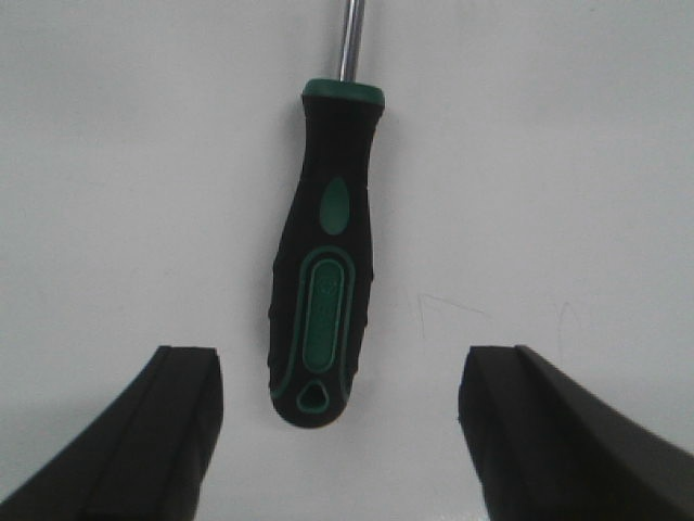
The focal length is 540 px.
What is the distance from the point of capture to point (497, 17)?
19.0 cm

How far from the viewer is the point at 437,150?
19.9cm

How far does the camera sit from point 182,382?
0.096m

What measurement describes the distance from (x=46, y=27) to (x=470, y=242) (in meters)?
0.165

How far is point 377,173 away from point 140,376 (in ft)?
0.412

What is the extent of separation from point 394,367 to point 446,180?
2.94 inches

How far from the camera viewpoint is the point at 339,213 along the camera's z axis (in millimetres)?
179

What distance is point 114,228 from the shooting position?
0.201 m

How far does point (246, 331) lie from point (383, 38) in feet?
0.389

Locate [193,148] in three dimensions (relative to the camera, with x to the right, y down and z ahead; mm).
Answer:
(-55, -35, 196)

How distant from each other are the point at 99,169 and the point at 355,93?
9.9 cm

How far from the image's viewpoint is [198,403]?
93mm

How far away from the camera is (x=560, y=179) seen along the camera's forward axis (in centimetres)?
20.5

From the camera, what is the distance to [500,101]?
19.8 centimetres

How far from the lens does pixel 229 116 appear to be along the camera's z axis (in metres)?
0.193

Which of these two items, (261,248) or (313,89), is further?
(261,248)

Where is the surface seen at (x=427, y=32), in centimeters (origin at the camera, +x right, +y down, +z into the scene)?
(2.9, -7.4, 18.9)

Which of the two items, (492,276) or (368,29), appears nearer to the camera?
(368,29)

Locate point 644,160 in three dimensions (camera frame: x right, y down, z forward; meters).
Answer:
(0.112, -0.031, 0.203)

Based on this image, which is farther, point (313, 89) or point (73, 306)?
point (73, 306)

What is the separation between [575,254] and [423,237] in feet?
0.201
